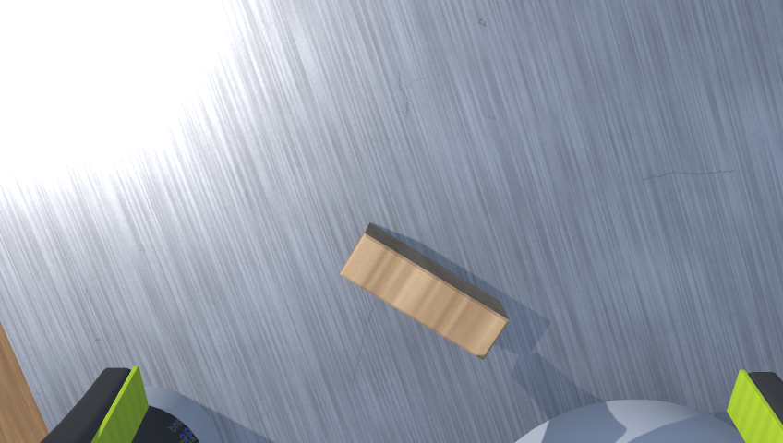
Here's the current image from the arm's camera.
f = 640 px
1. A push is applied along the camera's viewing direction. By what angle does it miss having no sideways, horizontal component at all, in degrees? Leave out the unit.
9
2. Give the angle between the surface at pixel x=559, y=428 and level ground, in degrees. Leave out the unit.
87
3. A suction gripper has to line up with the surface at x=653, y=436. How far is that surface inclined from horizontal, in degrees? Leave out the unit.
87
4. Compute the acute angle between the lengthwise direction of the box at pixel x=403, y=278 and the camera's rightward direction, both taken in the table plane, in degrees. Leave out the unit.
31
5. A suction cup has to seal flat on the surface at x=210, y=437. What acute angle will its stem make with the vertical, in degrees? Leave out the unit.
90
